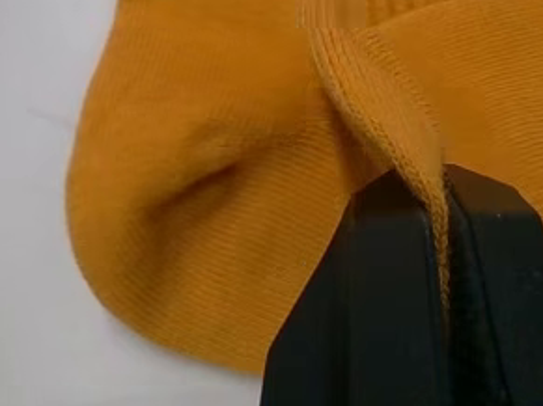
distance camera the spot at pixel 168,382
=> I'd say 11.5 cm.
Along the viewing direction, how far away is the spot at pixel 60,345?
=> About 12.0 cm.
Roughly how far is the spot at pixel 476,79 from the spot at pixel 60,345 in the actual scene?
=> 7.8 cm
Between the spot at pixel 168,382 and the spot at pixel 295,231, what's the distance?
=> 3.0 cm or so.
